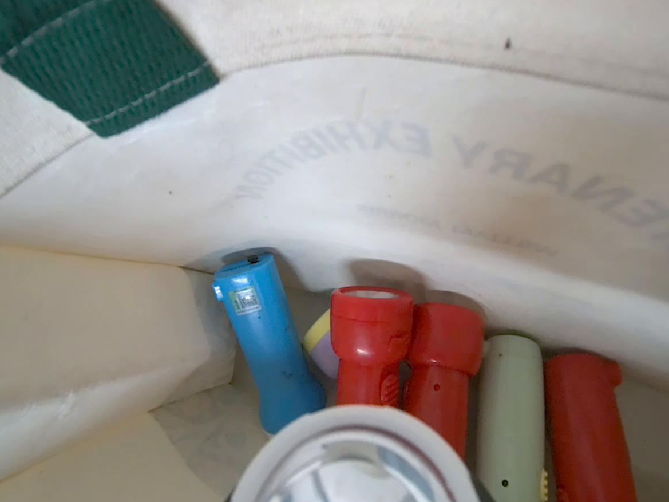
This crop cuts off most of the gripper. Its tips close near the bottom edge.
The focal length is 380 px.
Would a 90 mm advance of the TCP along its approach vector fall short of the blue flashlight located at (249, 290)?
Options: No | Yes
Yes
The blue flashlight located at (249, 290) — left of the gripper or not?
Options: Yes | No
Yes
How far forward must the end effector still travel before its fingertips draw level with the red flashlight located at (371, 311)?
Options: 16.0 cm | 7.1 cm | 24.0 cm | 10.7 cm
10.7 cm
